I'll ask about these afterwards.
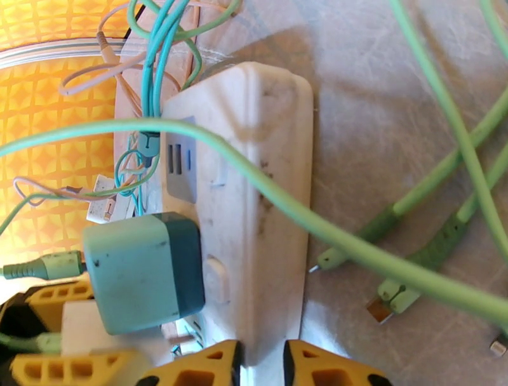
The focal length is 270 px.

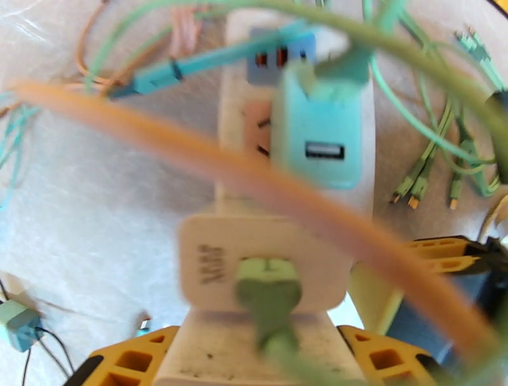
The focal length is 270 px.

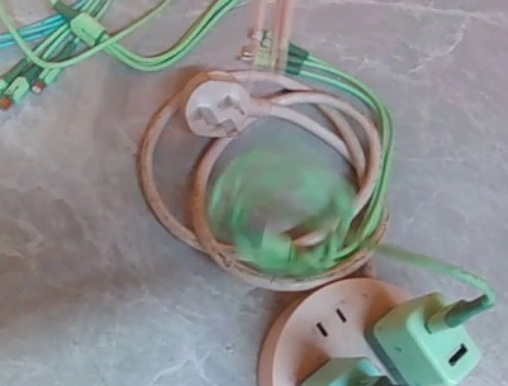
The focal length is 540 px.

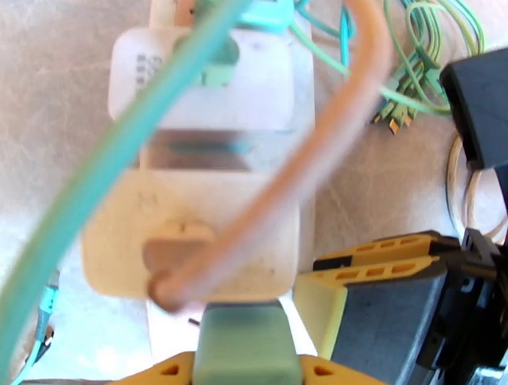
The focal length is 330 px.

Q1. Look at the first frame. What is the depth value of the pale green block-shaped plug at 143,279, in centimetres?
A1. 8.8 cm

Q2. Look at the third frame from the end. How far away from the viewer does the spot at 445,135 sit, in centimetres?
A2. 15.2 cm

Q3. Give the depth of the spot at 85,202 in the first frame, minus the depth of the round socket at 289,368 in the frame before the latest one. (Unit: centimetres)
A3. 23.0 cm

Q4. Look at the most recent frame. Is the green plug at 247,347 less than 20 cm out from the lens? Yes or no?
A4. yes

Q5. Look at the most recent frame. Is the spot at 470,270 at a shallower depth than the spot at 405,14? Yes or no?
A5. yes

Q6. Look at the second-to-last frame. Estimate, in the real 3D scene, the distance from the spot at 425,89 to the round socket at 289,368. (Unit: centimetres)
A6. 21.7 cm

